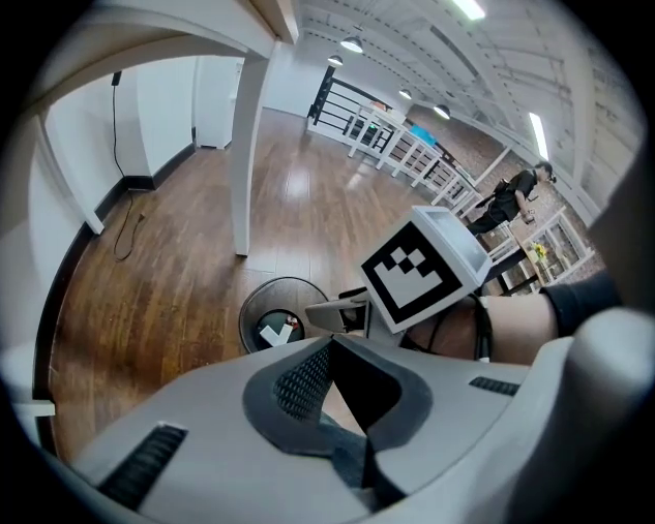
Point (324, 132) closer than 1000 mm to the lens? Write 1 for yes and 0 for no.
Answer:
0
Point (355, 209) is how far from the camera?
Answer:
Point (355, 209) sits about 1247 mm away.
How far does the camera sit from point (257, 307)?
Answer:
I'd say 578 mm.
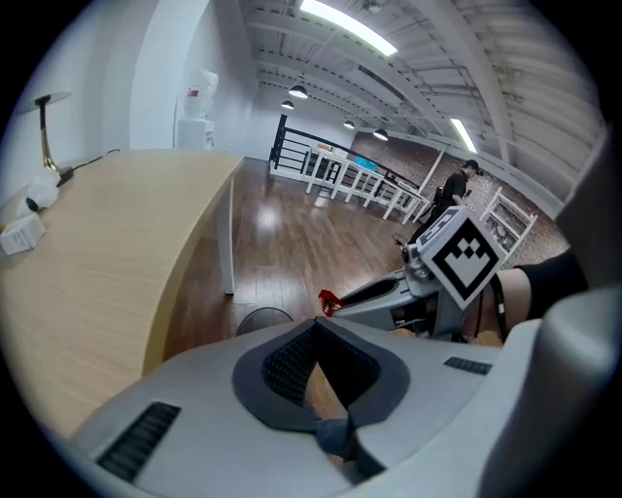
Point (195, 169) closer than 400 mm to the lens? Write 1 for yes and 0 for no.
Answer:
1
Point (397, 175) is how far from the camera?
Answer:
Point (397, 175) sits about 3427 mm away.
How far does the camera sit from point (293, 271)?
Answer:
I'd say 1105 mm.
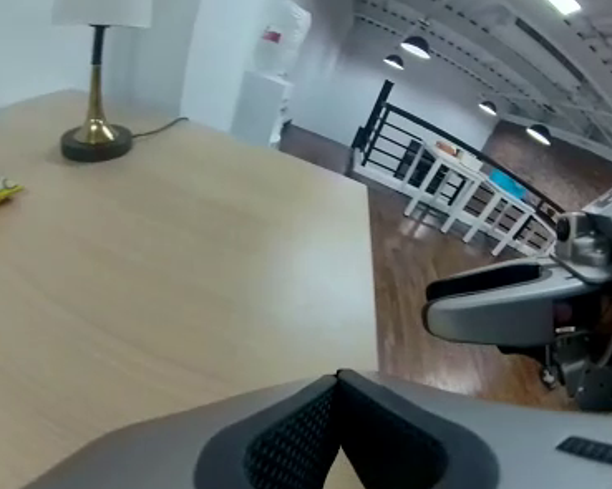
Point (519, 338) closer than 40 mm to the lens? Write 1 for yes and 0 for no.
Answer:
0
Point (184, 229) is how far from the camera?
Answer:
Point (184, 229) sits about 295 mm away.
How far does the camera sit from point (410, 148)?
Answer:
I'd say 3061 mm.
